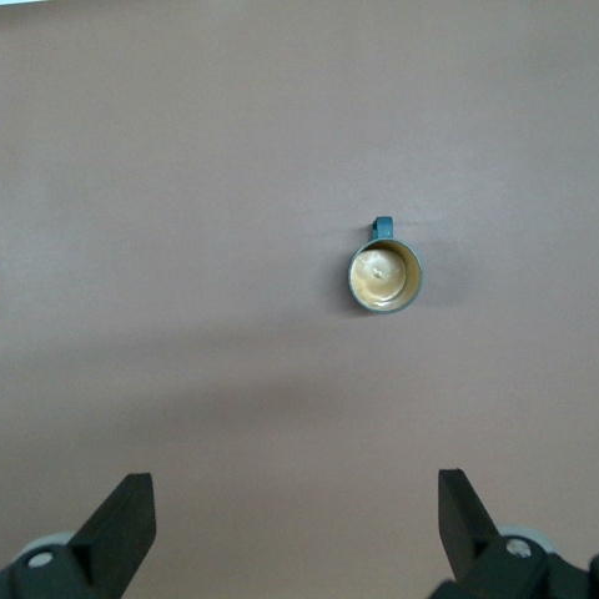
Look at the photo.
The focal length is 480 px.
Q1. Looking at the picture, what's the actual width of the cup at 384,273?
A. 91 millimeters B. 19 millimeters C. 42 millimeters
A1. A

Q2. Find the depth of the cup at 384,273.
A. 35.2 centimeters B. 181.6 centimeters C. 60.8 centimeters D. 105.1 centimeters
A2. C

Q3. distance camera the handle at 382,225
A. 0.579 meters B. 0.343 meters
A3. A

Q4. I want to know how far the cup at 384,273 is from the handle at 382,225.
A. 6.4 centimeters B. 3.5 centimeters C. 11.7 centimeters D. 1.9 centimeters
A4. A

